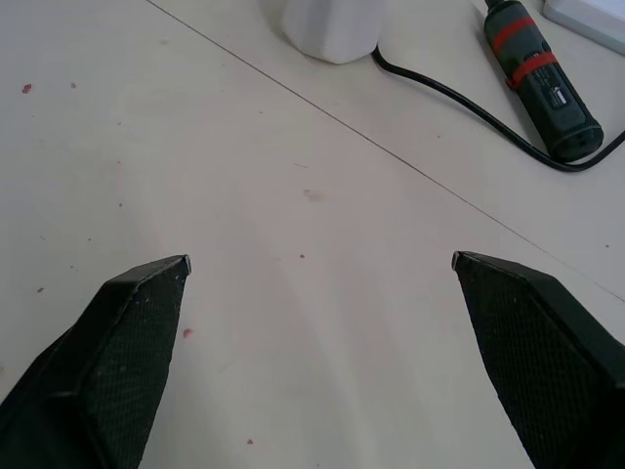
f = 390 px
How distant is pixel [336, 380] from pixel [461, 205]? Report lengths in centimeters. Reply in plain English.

distance from pixel [461, 205] to pixel [336, 380] is roughly 15.1 cm

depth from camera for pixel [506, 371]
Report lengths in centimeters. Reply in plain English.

The camera sees pixel [506, 371] at a depth of 7.7 cm.

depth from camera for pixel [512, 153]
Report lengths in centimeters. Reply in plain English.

In this image, the depth of pixel [512, 153] is roughly 30.0 cm.

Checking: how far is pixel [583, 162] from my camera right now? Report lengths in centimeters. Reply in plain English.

Seen from the camera, pixel [583, 162] lies at a depth of 31.1 cm.

